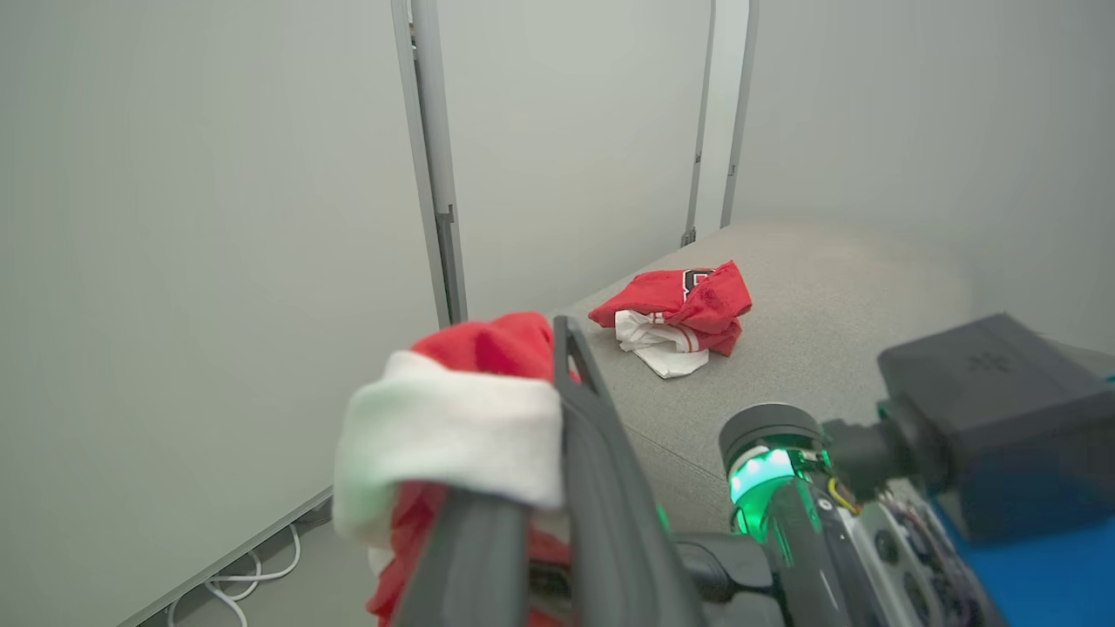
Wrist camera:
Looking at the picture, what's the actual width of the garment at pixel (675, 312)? 16.8 cm
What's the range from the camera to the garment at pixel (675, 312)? 52.1 cm
